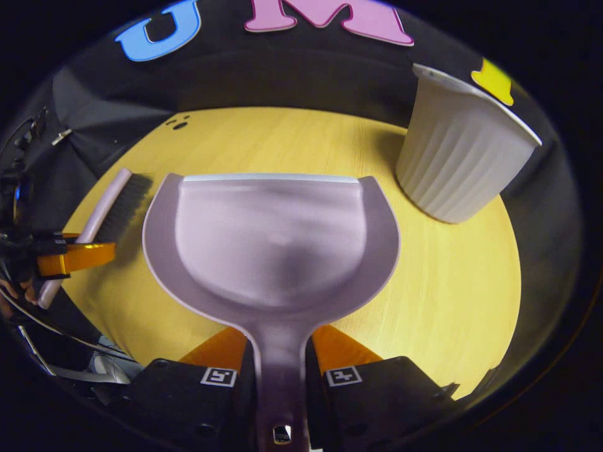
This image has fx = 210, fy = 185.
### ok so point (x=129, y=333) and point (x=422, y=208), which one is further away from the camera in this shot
Point (x=422, y=208)

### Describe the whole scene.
A light wood-grain surface fills the middle of a wide, curved view with dark edges. A pale purple dustpan is held up close to the camera by black and orange gripper fingers, with a ribbed white cup to the right and another orange-tipped gripper at a brush on the left. Colourful cut-out letters line the dark background at the top.

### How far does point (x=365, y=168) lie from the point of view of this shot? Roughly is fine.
Approximately 0.36 m

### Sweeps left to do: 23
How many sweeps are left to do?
23 sweeps

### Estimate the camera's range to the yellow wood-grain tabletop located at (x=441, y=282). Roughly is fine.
Approximately 0.24 m

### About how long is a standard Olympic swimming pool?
A standard Olympic swimming pool is 50 metres long.

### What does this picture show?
A gripper holds a pale purple dustpan over a round yellow wooden surface, with a ribbed white cup and a brush nearby.

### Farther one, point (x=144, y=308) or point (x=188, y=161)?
Point (x=188, y=161)

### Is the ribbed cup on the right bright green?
No, it's white.

